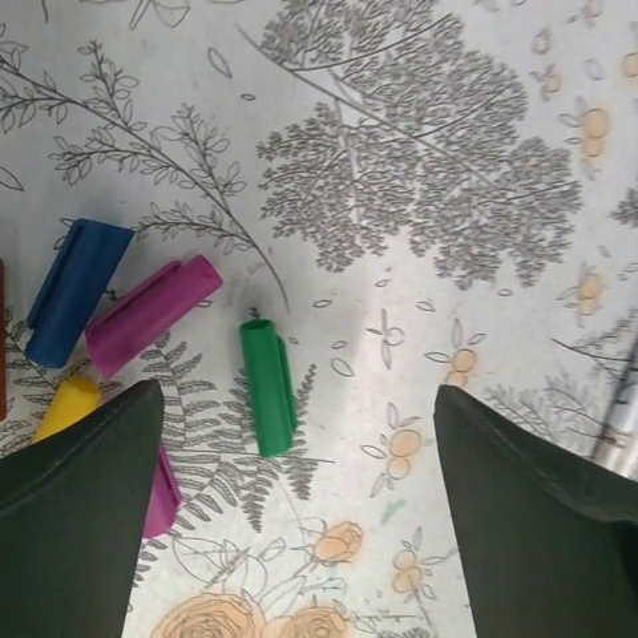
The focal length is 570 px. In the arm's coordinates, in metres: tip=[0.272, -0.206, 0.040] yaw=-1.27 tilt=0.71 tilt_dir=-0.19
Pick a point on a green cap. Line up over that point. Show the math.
Green cap: at (263, 346)
Going straight down, the gripper lands at: (274, 369)
Error right in the picture ≈ -0.003 m
Error up in the picture ≈ 0.007 m
Picture right, in the arm's axes = (cos(yaw), sin(yaw)) = (cos(-1.27), sin(-1.27)) = (0.296, -0.955)
Picture up, in the arm's axes = (-sin(yaw), cos(yaw)) = (0.955, 0.296)
Move = error right × picture right + error up × picture up = -0.003 × (0.296, -0.955) + 0.007 × (0.955, 0.296) = (0.006, 0.005) m
Goal = tip + move = (0.272, -0.206) + (0.006, 0.005) = (0.278, -0.201) m
Distance to move = √(0.006² + 0.005²) = 0.008 m
Lined up before moving (within 0.02 m)? 0.008 < 0.02, so yes
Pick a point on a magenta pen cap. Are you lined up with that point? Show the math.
Magenta pen cap: at (161, 299)
Going straight down, the gripper lands at: (274, 369)
Error right in the picture ≈ -0.031 m
Error up in the picture ≈ 0.023 m
Picture right, in the arm's axes = (cos(yaw), sin(yaw)) = (cos(-1.27), sin(-1.27)) = (0.296, -0.955)
Picture up, in the arm's axes = (-sin(yaw), cos(yaw)) = (0.955, 0.296)
Move = error right × picture right + error up × picture up = -0.031 × (0.296, -0.955) + 0.023 × (0.955, 0.296) = (0.013, 0.036) m
Goal = tip + move = (0.272, -0.206) + (0.013, 0.036) = (0.285, -0.170) m
Distance to move = √(0.013² + 0.036²) = 0.038 m
Lined up (within 0.02 m)? 0.038 ≥ 0.02, so no
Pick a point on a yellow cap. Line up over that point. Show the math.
Yellow cap: at (79, 392)
Going straight down, the gripper lands at: (274, 369)
Error right in the picture ≈ -0.055 m
Error up in the picture ≈ -0.001 m
Picture right, in the arm's axes = (cos(yaw), sin(yaw)) = (cos(-1.27), sin(-1.27)) = (0.296, -0.955)
Picture up, in the arm's axes = (-sin(yaw), cos(yaw)) = (0.955, 0.296)
Move = error right × picture right + error up × picture up = -0.055 × (0.296, -0.955) + (-0.001) × (0.955, 0.296) = (-0.017, 0.052) m
Goal = tip + move = (0.272, -0.206) + (-0.017, 0.052) = (0.255, -0.154) m
Distance to move = √((-0.017)² + 0.052²) = 0.055 m
Lined up before moving (within 0.02 m)? 0.055 ≥ 0.02, so no
